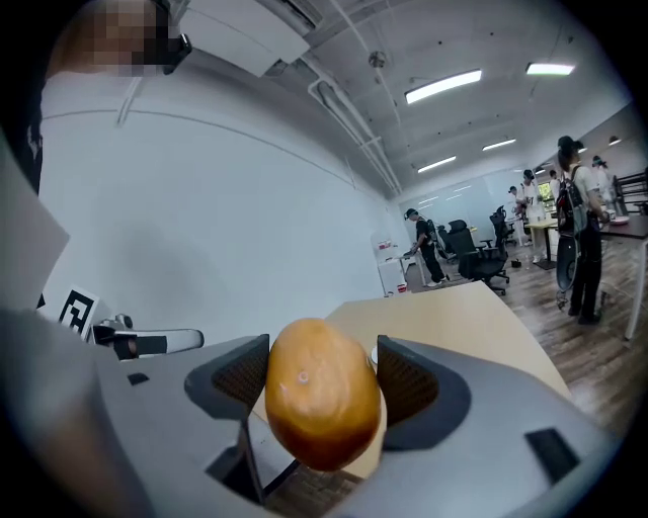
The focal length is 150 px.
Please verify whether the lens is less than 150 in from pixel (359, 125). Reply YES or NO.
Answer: YES
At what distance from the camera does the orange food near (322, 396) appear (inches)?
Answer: 2.4
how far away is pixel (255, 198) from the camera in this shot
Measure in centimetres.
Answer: 78.5
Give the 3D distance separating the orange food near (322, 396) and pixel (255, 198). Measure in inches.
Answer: 36.2
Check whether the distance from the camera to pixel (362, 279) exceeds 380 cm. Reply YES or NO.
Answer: NO
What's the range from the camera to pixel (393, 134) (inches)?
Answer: 105.5
